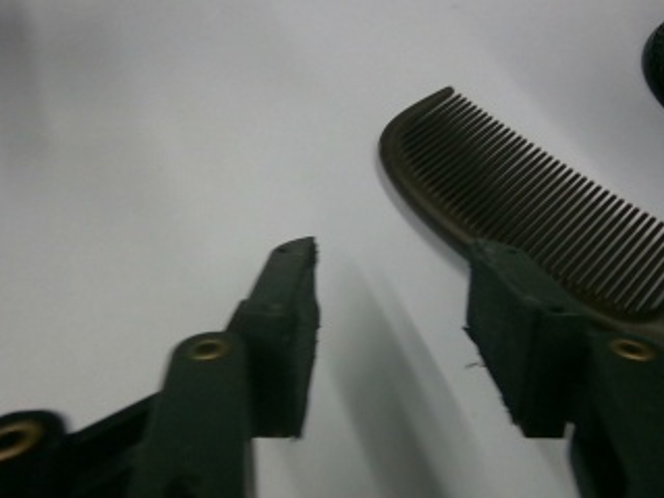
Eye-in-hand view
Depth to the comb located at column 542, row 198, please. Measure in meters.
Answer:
That's 0.144 m.
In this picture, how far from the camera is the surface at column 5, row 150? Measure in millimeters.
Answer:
I'd estimate 170 mm.
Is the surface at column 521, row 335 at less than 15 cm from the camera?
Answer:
Yes.
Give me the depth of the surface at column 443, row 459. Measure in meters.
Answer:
Approximately 0.111 m.
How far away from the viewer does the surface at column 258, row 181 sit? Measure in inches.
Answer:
Looks like 6.2 in.
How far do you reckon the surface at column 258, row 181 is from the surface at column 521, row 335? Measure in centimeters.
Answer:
Just about 10.7 cm.
